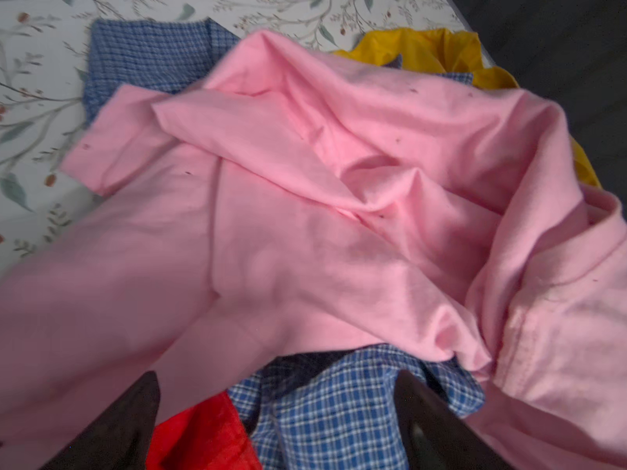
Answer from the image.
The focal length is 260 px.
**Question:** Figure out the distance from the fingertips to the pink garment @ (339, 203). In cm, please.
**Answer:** about 11.3 centimetres

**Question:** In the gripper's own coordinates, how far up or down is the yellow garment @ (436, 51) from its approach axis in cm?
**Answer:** up by 13.2 centimetres

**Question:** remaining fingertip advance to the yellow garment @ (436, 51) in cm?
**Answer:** about 33.3 centimetres

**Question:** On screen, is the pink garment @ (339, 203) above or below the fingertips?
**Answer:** above

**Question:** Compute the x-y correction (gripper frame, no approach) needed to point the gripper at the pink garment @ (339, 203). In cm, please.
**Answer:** right by 4.4 centimetres, up by 2.8 centimetres

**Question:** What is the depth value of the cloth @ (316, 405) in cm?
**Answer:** about 13.4 centimetres

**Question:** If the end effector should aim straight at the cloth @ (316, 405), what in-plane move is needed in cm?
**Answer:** right by 2.2 centimetres, down by 4.5 centimetres

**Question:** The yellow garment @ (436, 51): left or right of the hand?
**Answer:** right

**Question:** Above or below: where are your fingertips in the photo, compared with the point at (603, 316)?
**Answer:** below

